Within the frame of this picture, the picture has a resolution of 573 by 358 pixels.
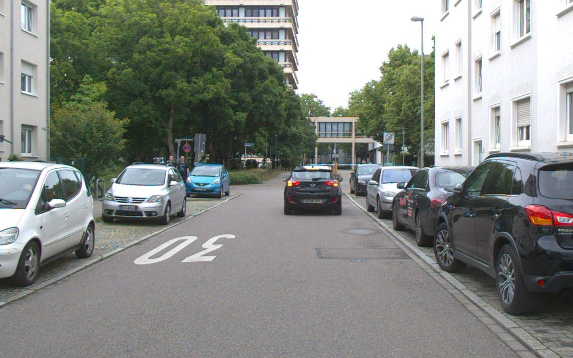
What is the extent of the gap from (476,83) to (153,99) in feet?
110

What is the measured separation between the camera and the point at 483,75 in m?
22.8

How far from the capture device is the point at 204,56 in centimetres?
5187

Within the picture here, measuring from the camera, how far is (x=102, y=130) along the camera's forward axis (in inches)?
1144

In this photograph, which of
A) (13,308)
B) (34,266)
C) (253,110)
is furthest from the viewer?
(253,110)

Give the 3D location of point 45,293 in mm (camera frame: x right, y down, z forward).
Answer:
(-3086, 1397, 8381)

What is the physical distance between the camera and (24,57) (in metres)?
29.6

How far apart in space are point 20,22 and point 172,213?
15.8 m

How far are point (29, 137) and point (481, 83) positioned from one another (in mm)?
21045

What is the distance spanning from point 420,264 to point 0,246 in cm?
600

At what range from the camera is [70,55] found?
54.1 meters

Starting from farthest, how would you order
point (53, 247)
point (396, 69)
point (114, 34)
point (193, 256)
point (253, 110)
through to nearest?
point (396, 69) > point (253, 110) > point (114, 34) > point (193, 256) > point (53, 247)

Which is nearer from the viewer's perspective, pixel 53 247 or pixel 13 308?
pixel 13 308

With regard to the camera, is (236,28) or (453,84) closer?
(453,84)

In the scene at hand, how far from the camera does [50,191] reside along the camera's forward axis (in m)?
10.2

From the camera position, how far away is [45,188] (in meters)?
9.75

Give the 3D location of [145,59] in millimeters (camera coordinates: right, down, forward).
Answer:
(-9788, -7934, 44624)

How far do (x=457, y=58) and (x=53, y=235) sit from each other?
2139 cm

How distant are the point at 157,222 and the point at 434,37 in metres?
19.0

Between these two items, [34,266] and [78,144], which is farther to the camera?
[78,144]

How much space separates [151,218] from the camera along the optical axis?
678 inches

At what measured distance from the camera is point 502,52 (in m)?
20.5

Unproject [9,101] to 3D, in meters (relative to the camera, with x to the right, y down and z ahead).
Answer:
(-11.99, -3.23, 28.17)
